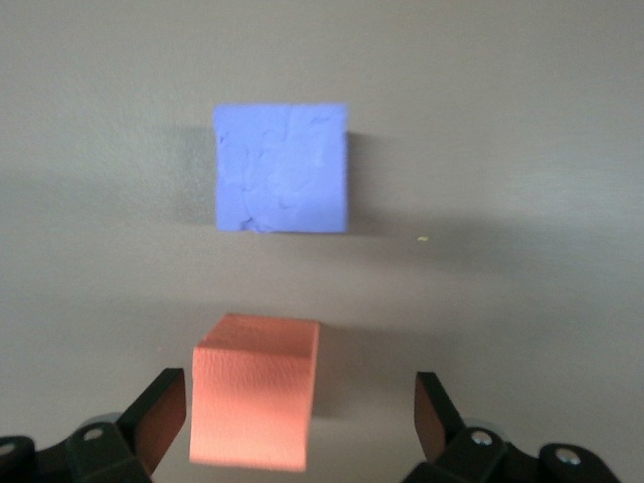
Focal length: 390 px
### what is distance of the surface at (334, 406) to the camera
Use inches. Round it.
Roughly 10 inches from the viewpoint.

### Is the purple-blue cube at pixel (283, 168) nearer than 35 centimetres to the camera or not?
Yep

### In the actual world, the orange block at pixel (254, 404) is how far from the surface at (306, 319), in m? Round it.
Estimated: 0.07 metres.

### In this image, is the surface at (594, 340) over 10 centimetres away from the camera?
Yep

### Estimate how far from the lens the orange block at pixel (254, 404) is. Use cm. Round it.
Approximately 19 centimetres.

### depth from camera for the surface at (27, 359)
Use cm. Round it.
Approximately 25 centimetres.

